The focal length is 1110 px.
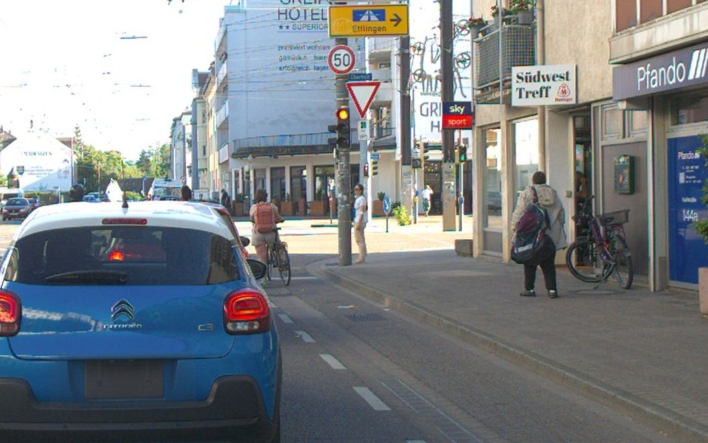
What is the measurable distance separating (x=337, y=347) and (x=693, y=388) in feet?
14.5

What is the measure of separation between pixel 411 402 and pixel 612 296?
21.2 feet

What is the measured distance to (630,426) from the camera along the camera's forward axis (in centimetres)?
760

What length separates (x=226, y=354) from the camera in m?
5.59

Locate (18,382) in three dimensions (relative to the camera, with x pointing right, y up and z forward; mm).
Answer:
(-1646, -755, 5359)

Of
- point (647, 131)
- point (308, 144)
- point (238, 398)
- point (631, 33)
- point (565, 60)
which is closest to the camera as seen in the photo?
point (238, 398)

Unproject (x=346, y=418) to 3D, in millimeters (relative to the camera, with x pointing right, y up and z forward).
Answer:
(-61, -1327, 7931)

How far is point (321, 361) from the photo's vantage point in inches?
417

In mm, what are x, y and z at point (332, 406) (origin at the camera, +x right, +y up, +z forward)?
(-168, -1318, 8379)

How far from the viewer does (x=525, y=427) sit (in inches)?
301

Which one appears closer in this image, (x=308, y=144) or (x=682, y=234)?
(x=682, y=234)

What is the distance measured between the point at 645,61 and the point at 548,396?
696 cm

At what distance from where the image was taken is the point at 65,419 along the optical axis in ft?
17.4

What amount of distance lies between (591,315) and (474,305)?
1.95m

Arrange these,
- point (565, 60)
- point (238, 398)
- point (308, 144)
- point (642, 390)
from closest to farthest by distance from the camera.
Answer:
1. point (238, 398)
2. point (642, 390)
3. point (565, 60)
4. point (308, 144)

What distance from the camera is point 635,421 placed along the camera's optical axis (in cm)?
777

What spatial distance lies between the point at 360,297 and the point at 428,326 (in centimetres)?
412

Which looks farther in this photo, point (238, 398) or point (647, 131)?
point (647, 131)

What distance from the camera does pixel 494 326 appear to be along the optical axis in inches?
477

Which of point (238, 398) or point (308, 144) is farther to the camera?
point (308, 144)

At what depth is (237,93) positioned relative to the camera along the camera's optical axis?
241 ft

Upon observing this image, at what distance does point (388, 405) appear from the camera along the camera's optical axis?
8.53m

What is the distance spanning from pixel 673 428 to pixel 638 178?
902cm
